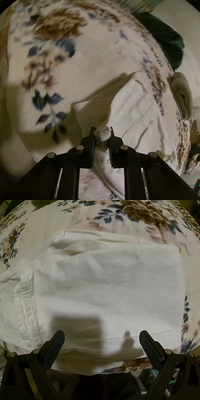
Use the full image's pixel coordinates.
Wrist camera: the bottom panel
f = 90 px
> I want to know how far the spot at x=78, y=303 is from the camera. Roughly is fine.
15 cm
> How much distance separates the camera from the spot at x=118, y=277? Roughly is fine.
14 cm
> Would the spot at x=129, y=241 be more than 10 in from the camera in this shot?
no
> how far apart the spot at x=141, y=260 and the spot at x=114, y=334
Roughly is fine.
13 cm
